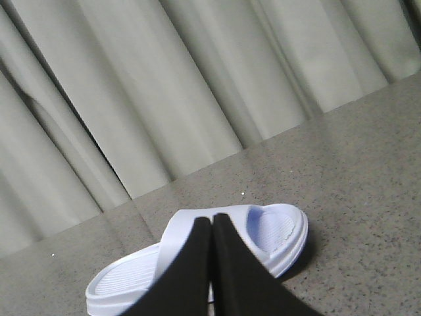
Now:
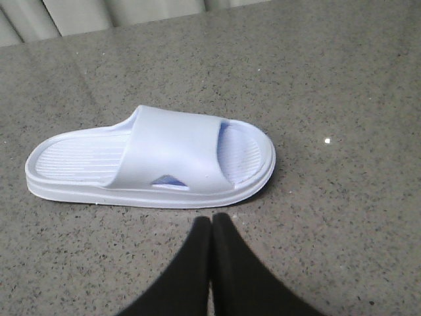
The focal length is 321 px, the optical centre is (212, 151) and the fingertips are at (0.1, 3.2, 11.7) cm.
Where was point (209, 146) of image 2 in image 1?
[239, 223]
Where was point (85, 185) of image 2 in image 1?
[132, 292]
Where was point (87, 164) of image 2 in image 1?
[138, 279]
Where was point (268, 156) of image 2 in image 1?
[299, 219]
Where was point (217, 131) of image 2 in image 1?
[247, 211]
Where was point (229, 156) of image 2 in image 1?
[267, 237]
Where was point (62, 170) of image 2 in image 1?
[116, 288]
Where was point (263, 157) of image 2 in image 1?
[294, 222]
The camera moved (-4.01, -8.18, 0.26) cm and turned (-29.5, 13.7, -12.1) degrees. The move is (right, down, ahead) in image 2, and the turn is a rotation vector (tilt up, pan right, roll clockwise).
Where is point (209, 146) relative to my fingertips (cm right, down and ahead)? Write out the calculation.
Same point in image 1: (239, 223)
Lens distortion: small
Corrected for the turn = (239, 223) rotated by (29.5, -13.7, 12.1) degrees = (162, 50)
Disparity in y = 50 - 146 = -96 px
Pixels from centre = 50 - 151 = -101 px
Depth = (focal length · move down - pixels from centre · move ahead) / disparity = (321 · (-8.18) - (-101) · 0.26) / (-96) = (-2625.78 - (-26.26)) / (-96) = -2599.52 / (-96) = 27.1 cm
Right of the camera = (x - centre x) · depth / focal length = (209 - 212) · 27.1 / 321 = -0.3 cm
Down from the camera = (y - centre y) · depth / focal length = (146 - 151) · 27.1 / 321 = -0.4 cm
Offset = (right, down, depth) - fingertips = (-0.3, -0.4, 27.1) - (0.1, 3.2, 11.7) = (-0.4, -3.6, 15.4) cm
Would the fingertips close on that exact spot? no
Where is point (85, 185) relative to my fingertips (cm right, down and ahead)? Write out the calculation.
Same point in image 1: (132, 292)
Lens distortion: small
Corrected for the turn = (132, 292) rotated by (29.5, -13.7, 12.1) degrees = (40, 95)
Disparity in y = 95 - 185 = -90 px
Pixels from centre = 95 - 151 = -56 px
Depth = (focal length · move down - pixels from centre · move ahead) / disparity = (321 · (-8.18) - (-56) · 0.26) / (-90) = (-2625.78 - (-14.56)) / (-90) = -2611.22 / (-90) = 29.0 cm
Right of the camera = (x - centre x) · depth / focal length = (85 - 212) · 29.0 / 321 = -11.5 cm
Down from the camera = (y - centre y) · depth / focal length = (185 - 151) · 29.0 / 321 = 3.1 cm
Offset = (right, down, depth) - fingertips = (-11.5, 3.1, 29.0) - (0.1, 3.2, 11.7) = (-11.6, -0.1, 17.3) cm
Would the fingertips close on that exact spot? no
